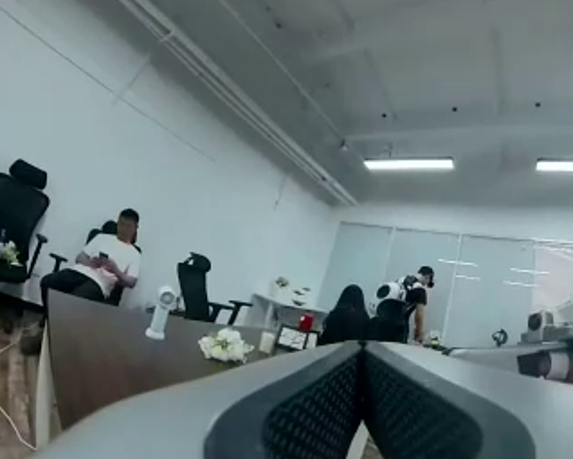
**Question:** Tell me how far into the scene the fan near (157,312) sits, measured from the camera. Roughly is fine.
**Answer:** 94 cm

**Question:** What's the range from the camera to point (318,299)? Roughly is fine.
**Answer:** 464 cm

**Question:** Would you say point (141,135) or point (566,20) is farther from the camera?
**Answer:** Point (141,135)

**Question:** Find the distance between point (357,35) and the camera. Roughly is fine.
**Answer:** 255 cm

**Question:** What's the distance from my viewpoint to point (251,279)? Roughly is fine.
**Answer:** 397 cm

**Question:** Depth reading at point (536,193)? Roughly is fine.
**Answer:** 282 cm

